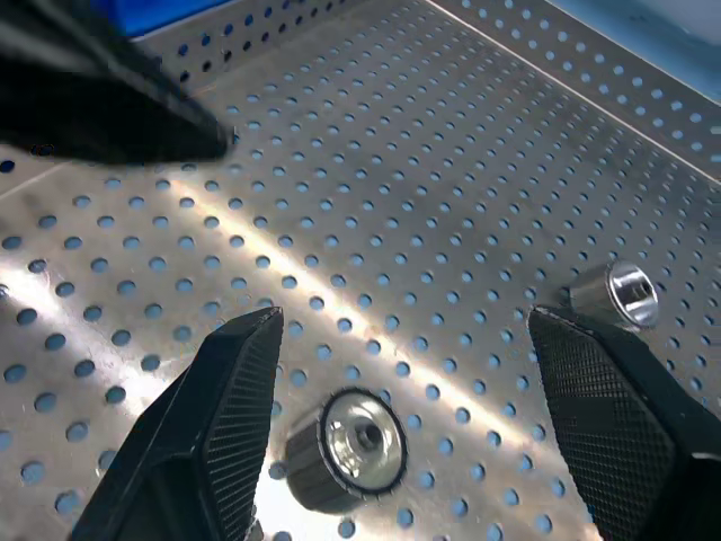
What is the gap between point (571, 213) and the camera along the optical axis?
277mm

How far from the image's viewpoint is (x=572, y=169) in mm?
301

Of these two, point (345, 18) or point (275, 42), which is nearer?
point (275, 42)

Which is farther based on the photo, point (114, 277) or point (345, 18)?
point (345, 18)

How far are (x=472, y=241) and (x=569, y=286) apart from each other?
0.056m

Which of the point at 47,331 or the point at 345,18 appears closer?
the point at 47,331

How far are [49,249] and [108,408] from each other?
0.071 meters

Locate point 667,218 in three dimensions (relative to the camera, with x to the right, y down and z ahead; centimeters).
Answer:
(21.4, -3.5, 30.1)

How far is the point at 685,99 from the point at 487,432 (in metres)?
0.298

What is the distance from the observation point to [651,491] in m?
0.062

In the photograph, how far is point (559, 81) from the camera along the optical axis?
1.159 feet

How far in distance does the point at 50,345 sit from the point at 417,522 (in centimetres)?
14.8

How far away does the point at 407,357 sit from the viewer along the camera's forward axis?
195 mm

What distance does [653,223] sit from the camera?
0.969 feet

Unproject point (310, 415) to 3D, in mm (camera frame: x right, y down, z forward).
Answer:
(-17, 56, 172)

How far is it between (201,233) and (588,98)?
320mm

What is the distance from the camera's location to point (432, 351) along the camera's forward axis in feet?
0.657

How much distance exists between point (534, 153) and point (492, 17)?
13.2 cm

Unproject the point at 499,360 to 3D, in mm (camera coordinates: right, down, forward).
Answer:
(68, 42, 207)

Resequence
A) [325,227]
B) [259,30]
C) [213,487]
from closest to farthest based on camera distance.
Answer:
[213,487]
[325,227]
[259,30]

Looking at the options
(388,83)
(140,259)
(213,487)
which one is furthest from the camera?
(388,83)

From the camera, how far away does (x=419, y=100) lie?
0.294m

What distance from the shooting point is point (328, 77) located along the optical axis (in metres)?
0.280
